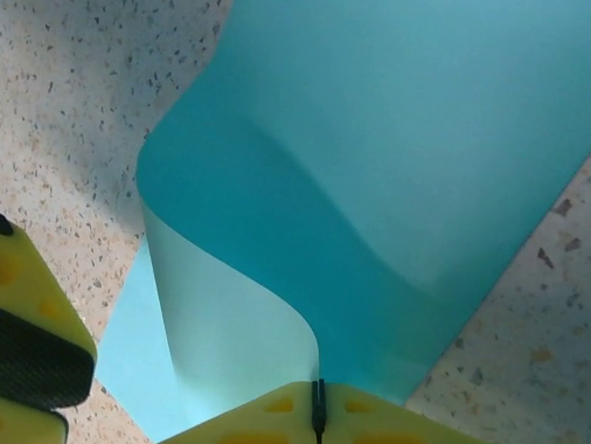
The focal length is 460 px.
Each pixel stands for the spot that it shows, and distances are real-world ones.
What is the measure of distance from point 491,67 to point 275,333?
0.251ft

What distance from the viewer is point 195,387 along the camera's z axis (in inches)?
4.98

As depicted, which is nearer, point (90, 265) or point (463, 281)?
point (463, 281)

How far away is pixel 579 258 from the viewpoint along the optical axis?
0.271 feet

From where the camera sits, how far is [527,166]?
8.7cm

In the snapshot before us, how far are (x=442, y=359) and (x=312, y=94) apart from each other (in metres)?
0.069

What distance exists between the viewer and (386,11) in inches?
4.02

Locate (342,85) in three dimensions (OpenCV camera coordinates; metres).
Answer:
(0.011, -0.032, 0.109)

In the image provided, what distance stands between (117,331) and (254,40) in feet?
0.356

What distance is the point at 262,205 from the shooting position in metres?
0.122

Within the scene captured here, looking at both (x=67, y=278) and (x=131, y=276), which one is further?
(x=67, y=278)

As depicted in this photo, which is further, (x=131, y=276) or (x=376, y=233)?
(x=131, y=276)

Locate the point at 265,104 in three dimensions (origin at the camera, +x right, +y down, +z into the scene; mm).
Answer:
(-8, -31, 121)

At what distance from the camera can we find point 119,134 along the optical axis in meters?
0.156

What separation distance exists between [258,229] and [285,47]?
0.047 metres

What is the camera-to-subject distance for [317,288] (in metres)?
0.114

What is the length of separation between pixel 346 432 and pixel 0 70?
0.210 meters

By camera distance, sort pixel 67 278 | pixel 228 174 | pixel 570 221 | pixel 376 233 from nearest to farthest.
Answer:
pixel 570 221 < pixel 376 233 < pixel 228 174 < pixel 67 278

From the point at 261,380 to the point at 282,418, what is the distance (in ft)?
0.138

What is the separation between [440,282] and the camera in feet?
0.319

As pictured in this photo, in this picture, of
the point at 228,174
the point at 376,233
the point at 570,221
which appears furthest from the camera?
the point at 228,174

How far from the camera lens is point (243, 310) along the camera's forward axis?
11.8 centimetres

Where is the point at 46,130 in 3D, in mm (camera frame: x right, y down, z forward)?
(-97, -36, 182)
